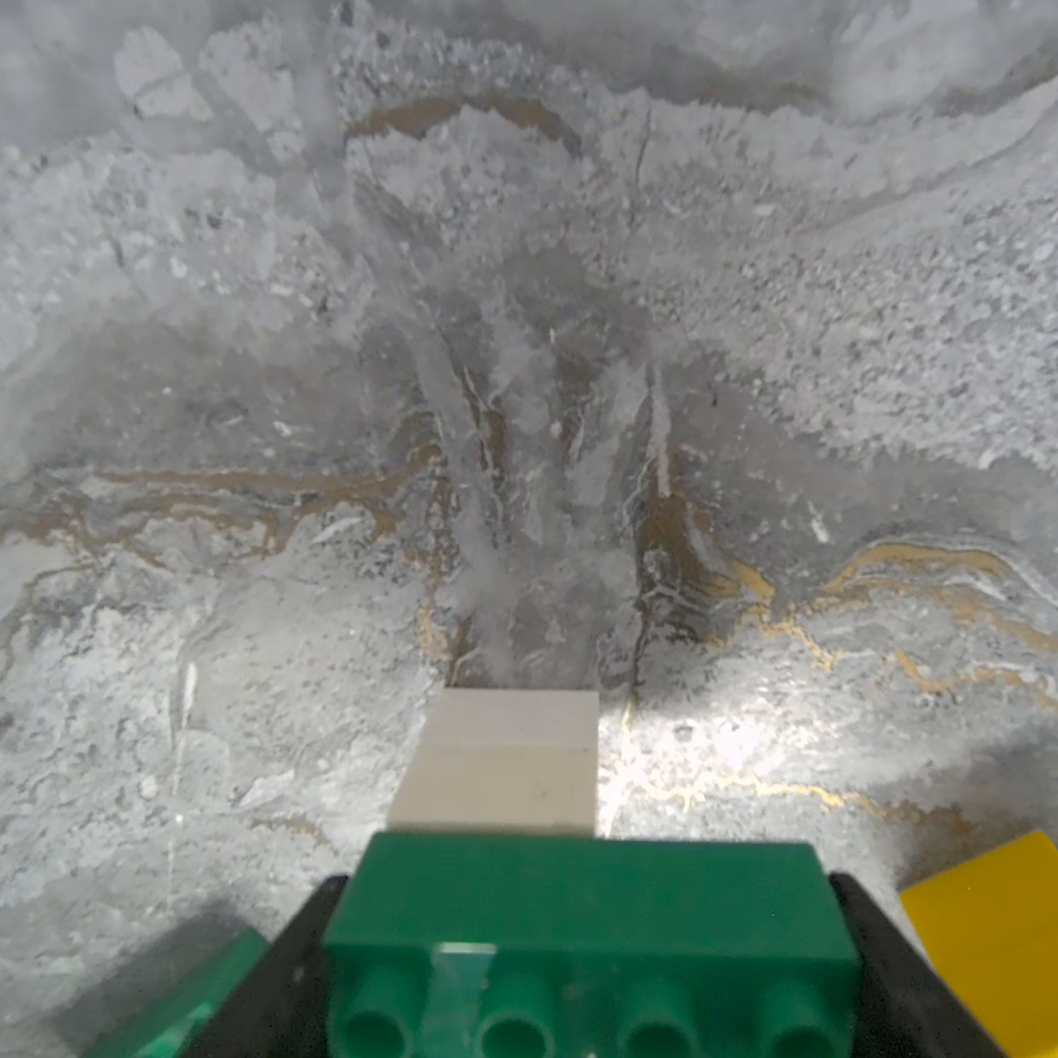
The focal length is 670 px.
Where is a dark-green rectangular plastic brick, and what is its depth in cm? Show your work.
Position in the image: (579, 989)
Edges: (333, 988), (856, 988)
Size in pixels = 856 - 333 = 523 px
Real size ≈ 5.6 cm
Distance from the camera = focal length * real size / size in pixels = 670 * 5.6 / 523 = 7.2 cm
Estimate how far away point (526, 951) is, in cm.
7.0
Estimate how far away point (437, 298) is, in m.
0.116
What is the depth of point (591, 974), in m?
0.071
